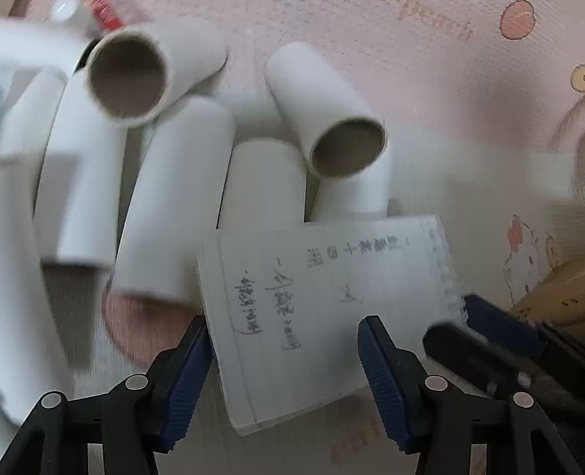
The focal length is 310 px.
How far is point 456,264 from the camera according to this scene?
0.226m

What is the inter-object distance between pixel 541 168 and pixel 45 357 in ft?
1.910

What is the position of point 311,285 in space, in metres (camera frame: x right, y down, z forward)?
(0.008, 0.019, 0.121)

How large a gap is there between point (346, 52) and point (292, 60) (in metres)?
0.071

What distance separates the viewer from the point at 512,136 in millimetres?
343

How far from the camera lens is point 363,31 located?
0.212 m

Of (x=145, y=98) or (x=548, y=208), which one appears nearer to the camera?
(x=145, y=98)

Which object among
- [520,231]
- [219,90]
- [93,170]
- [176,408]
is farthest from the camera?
[520,231]

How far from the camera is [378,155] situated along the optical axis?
155 mm

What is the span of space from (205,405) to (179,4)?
23.4 cm

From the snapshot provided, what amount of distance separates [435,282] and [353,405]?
8.3 centimetres

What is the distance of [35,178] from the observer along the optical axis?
0.308 feet

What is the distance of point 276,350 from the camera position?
4.27 inches

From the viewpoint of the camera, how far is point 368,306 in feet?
0.425

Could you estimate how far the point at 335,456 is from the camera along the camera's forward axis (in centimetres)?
14.4

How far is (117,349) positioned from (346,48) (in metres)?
0.257

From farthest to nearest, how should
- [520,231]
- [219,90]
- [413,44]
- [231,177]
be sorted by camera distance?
[520,231]
[413,44]
[219,90]
[231,177]

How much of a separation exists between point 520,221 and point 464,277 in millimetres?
164

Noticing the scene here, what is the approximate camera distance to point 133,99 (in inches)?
4.23

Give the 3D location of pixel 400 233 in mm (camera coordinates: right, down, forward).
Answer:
(54, -2, 149)

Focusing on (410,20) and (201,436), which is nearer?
(201,436)

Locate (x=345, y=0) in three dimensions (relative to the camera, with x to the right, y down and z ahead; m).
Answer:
(0.041, -0.184, 0.188)

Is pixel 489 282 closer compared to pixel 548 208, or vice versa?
pixel 489 282
